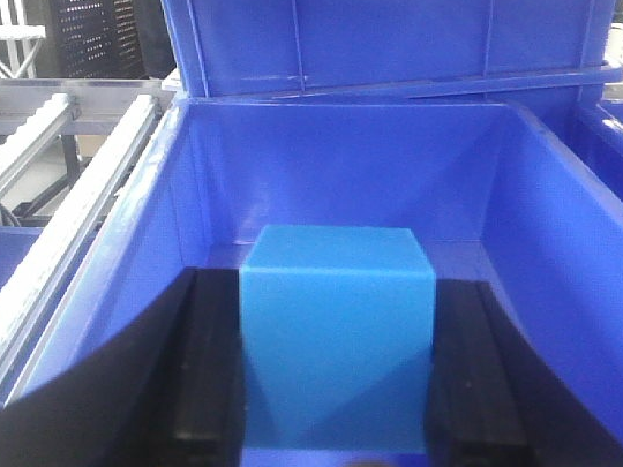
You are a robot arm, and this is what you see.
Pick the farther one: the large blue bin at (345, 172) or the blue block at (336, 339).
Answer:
large blue bin
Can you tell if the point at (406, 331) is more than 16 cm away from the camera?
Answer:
No.
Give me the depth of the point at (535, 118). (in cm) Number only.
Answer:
53.7
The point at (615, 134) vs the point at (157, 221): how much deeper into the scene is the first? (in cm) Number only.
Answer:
9.7
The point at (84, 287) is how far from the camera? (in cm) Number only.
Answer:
31.9
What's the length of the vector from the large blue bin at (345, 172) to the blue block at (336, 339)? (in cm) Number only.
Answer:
49.3
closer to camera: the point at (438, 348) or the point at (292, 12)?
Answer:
point at (438, 348)
